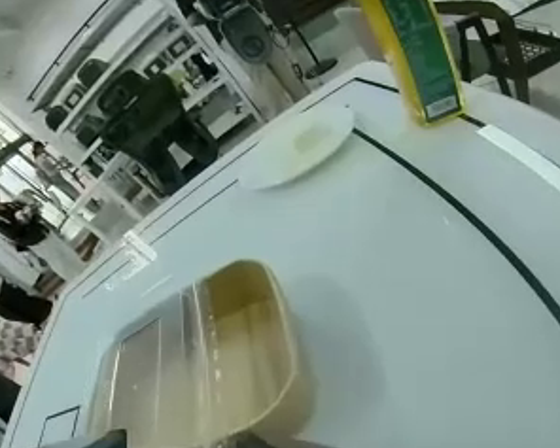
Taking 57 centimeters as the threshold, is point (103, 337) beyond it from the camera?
No
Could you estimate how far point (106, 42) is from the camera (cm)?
Around 284.3 centimeters.
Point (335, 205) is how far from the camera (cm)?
Estimated at 26.2 centimeters.
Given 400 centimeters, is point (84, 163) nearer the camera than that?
Yes
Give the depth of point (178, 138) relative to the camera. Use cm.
Close to 181.2 centimeters.
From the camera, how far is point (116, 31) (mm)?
About 2826 millimeters from the camera.
